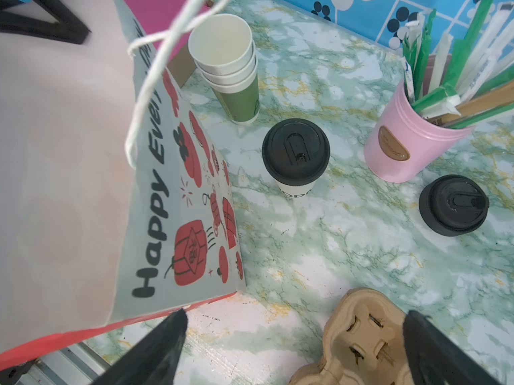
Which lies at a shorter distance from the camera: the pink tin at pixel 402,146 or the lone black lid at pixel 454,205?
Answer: The pink tin.
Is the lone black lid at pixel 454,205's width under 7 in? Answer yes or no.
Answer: Yes.
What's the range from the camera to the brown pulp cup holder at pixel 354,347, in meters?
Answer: About 0.29 m.
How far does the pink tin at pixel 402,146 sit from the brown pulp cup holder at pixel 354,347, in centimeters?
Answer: About 25 cm.
